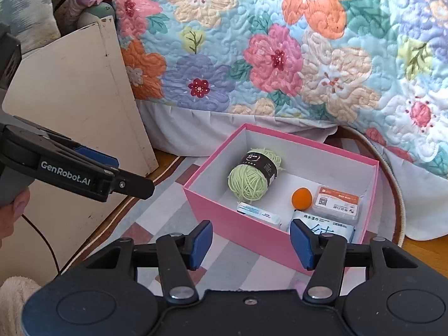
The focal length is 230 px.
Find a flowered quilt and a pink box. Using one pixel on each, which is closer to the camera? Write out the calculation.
Flowered quilt: at (385, 45), depth ≈ 26.8 cm
Pink box: at (311, 164), depth ≈ 46.6 cm
Compare the depths: 26.8 < 46.6
Answer: flowered quilt
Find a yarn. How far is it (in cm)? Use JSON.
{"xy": [247, 180], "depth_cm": 42.6}
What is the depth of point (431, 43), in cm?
21.6
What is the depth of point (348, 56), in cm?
29.7
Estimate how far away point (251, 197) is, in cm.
42.9
